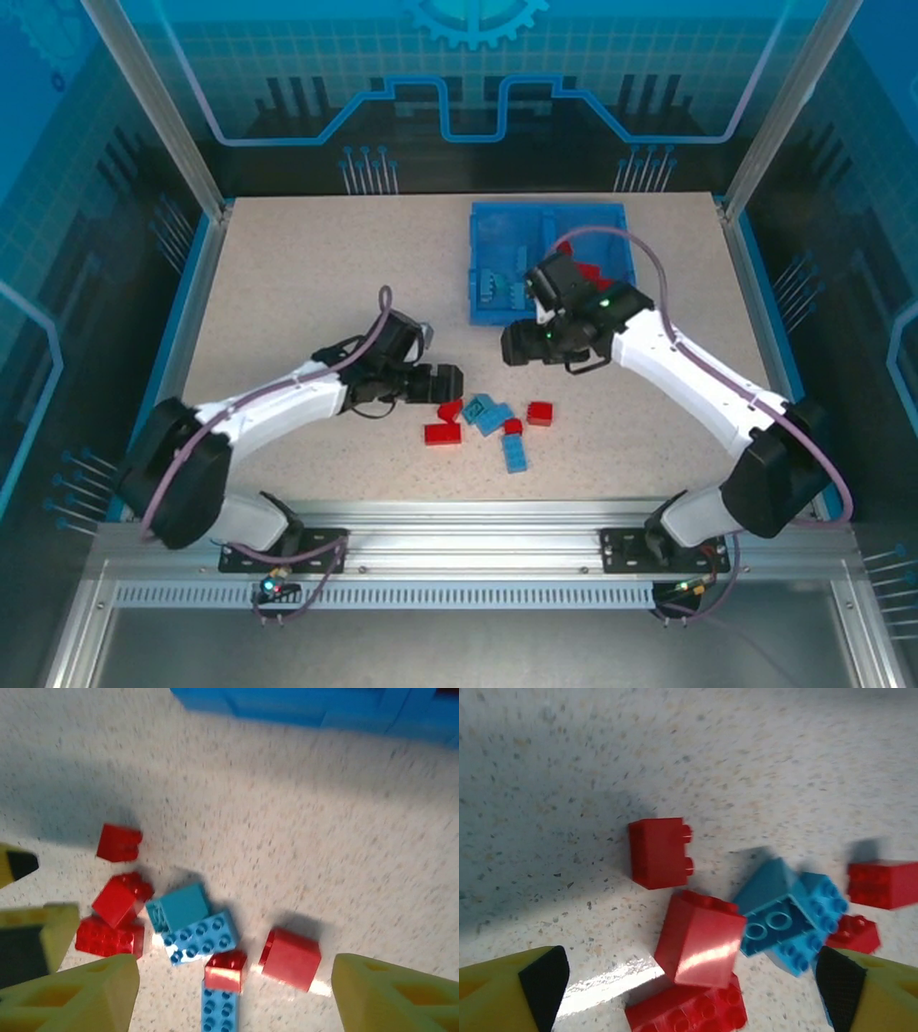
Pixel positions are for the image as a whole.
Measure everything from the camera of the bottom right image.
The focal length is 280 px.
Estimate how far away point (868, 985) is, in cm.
6.8
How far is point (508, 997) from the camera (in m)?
0.065
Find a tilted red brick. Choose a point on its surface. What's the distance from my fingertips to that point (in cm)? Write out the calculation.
Where the fingertips would meet: at (692, 961), depth ≈ 9.3 cm
Tilted red brick: at (699, 939), depth ≈ 13.4 cm
Ahead = object depth − fingertip depth = 13.4 − 9.3 = 4.1 cm
Right of the fingertips ≈ 0.4 cm
Down from the fingertips ≈ 0.4 cm
Distance = √(ahead² + right² + down²) = √(4.1² + 0.4² + 0.4²) = 4.1 cm
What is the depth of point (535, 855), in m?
0.132
